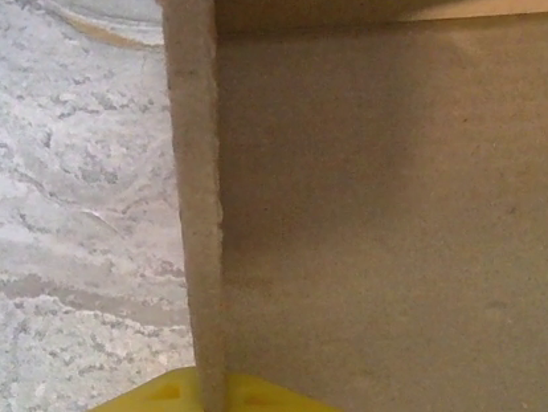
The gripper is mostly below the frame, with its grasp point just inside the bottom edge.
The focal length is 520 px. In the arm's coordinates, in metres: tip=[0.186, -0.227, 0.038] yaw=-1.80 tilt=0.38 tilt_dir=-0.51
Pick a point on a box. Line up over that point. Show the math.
Box: at (395, 58)
Where the gripper would land: (197, 351)
Error right in the picture ≈ 0.042 m
Error up in the picture ≈ 0.065 m
Picture right, in the arm's axes = (cos(yaw), sin(yaw)) = (cos(-1.80), sin(-1.80)) = (-0.227, -0.974)
Picture up, in the arm's axes = (-sin(yaw), cos(yaw)) = (0.974, -0.227)
Move = error right · picture right + error up · picture up = 0.042 · (-0.227, -0.974) + 0.065 · (0.974, -0.227) = (0.054, -0.056) m
New position = tip + move = (0.186, -0.227) + (0.054, -0.056) = (0.240, -0.283) m
Distance to move = √(0.054² + (-0.056)²) = 0.078 m
Lined up before the move (within 0.02 m)? 0.078 ≥ 0.02, so no
